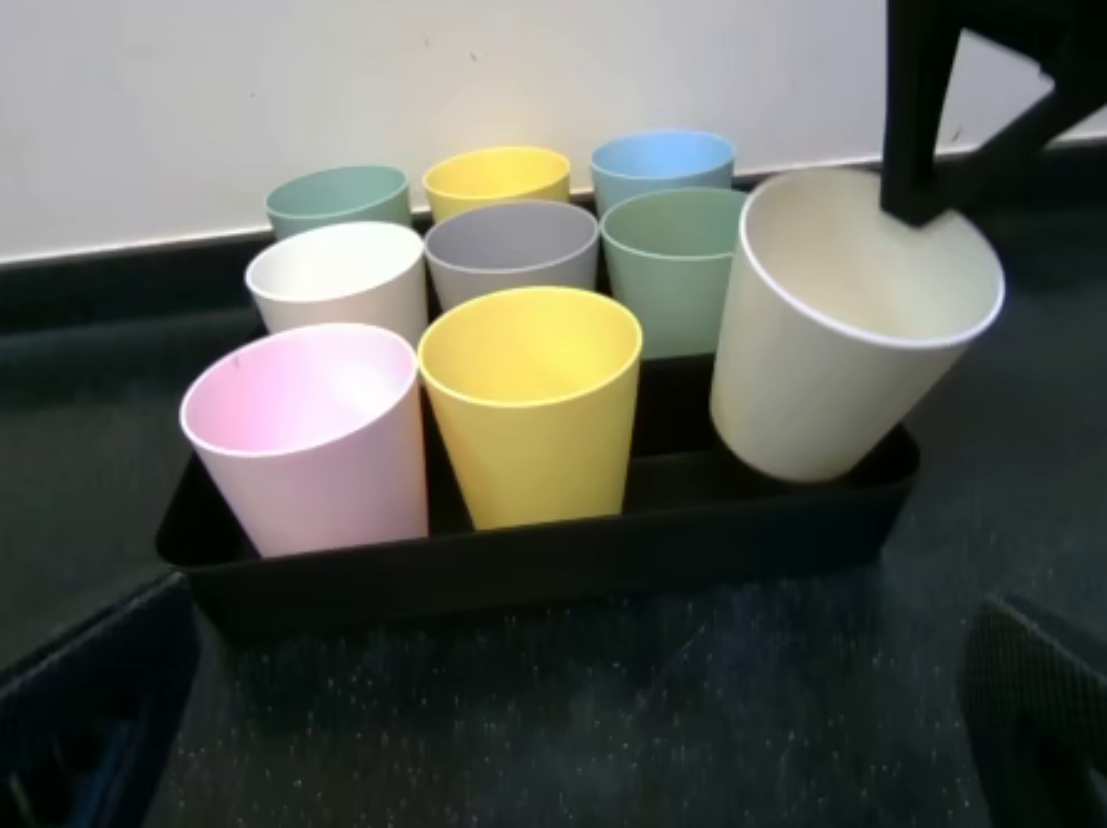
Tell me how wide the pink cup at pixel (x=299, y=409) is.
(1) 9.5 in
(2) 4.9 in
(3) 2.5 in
(3) 2.5 in
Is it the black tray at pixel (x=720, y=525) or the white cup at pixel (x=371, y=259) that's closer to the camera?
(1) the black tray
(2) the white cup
(1) the black tray
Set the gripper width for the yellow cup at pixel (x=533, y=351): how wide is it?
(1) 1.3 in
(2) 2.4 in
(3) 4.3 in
(2) 2.4 in
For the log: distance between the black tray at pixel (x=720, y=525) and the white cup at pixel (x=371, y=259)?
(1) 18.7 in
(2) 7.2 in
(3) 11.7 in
(2) 7.2 in
